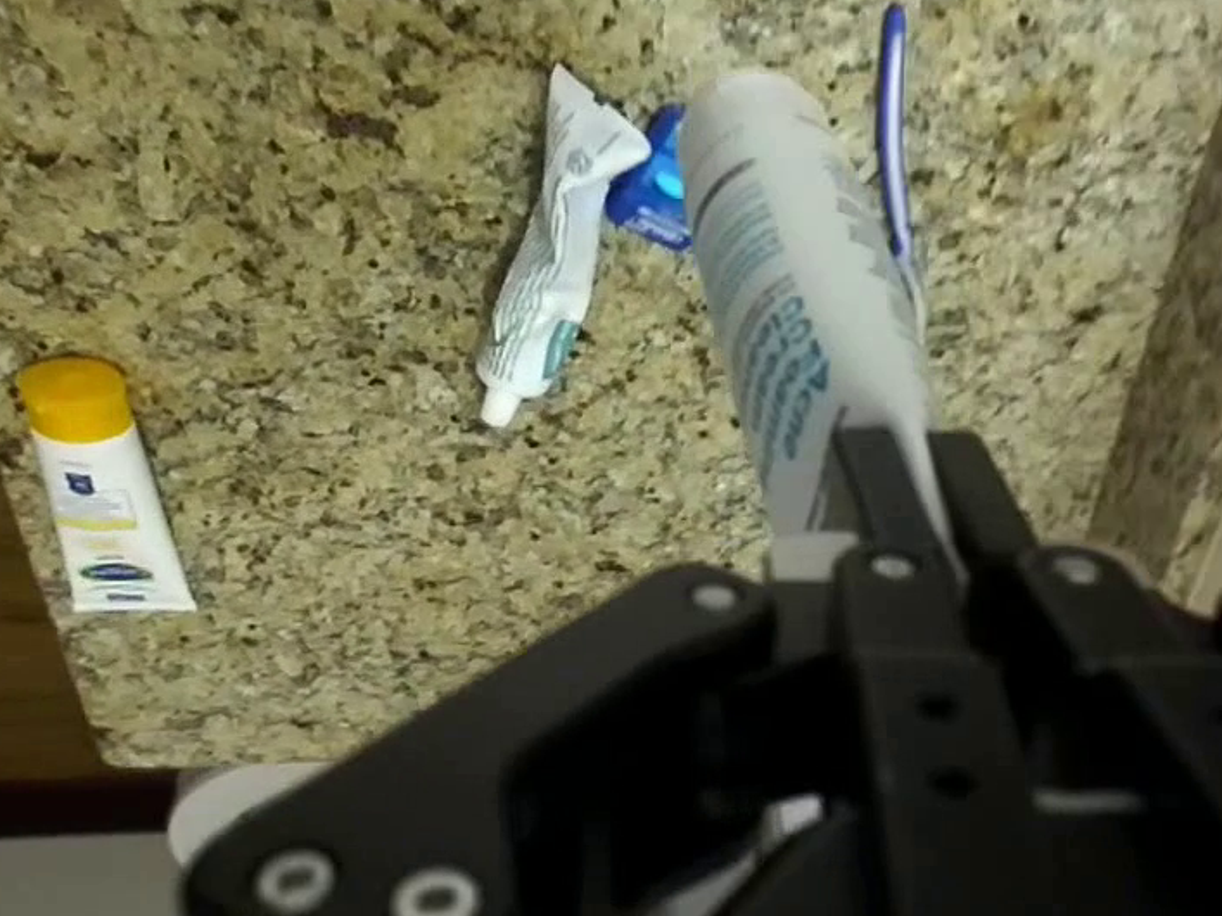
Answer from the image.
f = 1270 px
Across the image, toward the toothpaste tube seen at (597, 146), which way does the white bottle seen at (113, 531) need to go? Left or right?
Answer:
Right
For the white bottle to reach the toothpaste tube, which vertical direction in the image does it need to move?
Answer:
Up
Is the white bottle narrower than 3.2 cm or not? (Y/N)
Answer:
N
